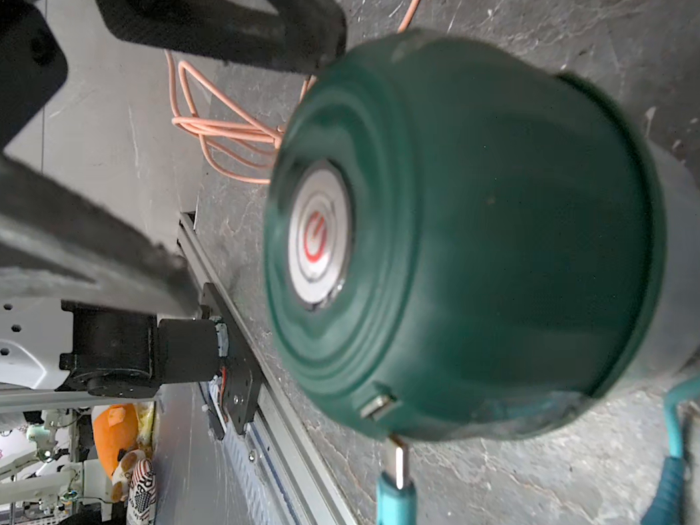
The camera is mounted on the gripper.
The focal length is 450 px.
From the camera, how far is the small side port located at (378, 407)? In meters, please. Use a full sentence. Relative to the camera, the small side port located at (378, 407) sits at a depth of 0.08 m.
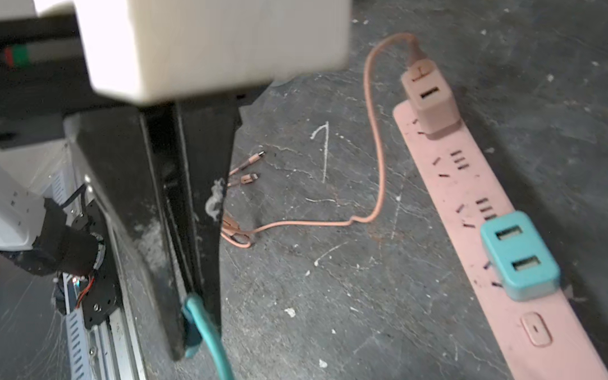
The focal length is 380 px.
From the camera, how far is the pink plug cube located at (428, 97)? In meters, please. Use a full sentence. Relative to the camera, the pink plug cube located at (428, 97) sits at a depth of 0.32 m.
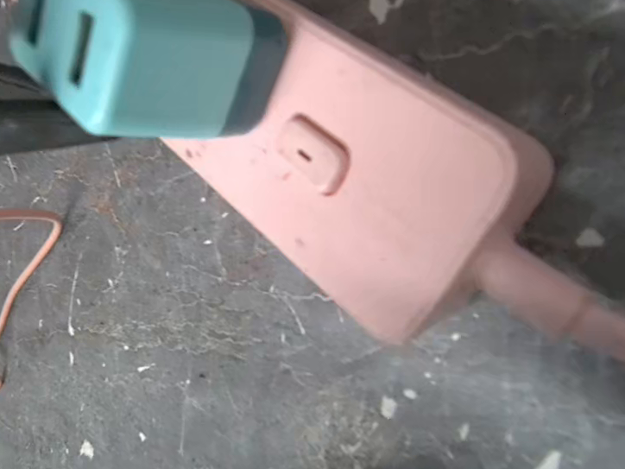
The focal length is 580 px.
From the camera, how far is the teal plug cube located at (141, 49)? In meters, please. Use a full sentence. Relative to the camera, the teal plug cube located at (141, 49) sits at a depth of 0.10 m.
